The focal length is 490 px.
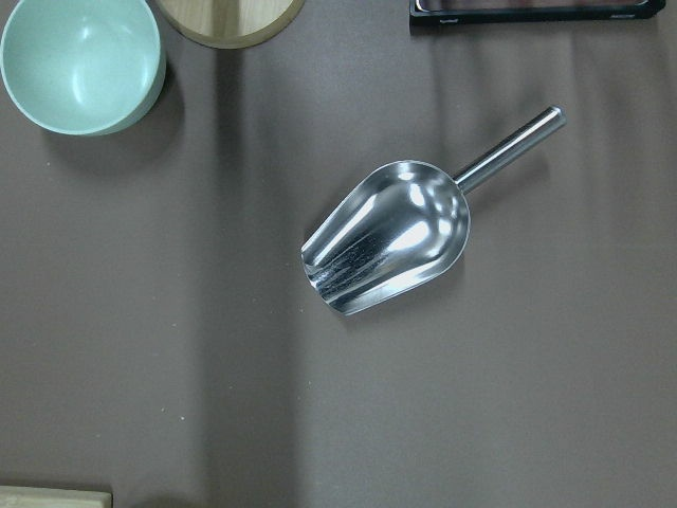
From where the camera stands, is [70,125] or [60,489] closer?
[70,125]

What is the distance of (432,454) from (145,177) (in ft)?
1.160

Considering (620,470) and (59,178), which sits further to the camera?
(59,178)

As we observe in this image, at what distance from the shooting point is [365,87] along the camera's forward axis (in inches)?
17.13

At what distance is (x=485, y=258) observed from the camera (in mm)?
425

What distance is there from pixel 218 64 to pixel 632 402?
1.531ft

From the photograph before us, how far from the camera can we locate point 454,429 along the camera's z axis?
16.58 inches

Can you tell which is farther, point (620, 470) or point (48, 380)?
point (48, 380)

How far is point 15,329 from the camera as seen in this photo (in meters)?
0.447

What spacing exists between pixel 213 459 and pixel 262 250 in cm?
19.1

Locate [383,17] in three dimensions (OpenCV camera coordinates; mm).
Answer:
(39, -210, 436)

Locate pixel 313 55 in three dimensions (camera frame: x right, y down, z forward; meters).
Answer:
(-0.024, -0.177, 0.439)

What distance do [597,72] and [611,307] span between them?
203mm

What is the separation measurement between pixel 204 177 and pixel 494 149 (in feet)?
0.820

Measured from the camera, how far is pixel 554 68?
42.6 cm

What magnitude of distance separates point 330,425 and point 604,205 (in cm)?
30.4

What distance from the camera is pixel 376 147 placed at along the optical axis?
433mm

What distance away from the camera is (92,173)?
0.447 metres

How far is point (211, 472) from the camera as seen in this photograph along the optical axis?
433 mm

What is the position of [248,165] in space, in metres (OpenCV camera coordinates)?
(-0.082, -0.078, 0.439)

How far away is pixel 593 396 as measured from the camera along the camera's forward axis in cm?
41.5
